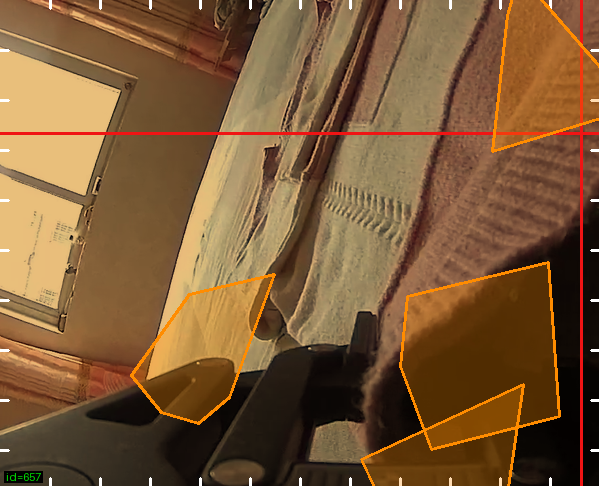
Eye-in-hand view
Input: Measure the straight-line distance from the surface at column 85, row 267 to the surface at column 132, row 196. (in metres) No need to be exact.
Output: 0.5 m
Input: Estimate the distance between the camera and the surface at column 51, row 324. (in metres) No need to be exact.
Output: 2.6 m
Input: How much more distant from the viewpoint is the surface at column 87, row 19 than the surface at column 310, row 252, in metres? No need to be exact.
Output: 1.9 m
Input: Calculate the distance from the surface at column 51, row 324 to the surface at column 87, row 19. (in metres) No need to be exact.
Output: 1.6 m
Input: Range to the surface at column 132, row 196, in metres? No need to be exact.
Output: 2.6 m
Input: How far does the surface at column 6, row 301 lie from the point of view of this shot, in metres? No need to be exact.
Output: 2.5 m
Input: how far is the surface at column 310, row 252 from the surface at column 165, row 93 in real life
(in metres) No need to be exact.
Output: 2.4 m
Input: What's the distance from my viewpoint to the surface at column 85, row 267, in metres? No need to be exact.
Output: 2.5 m
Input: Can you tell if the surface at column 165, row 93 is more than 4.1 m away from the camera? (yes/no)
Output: no
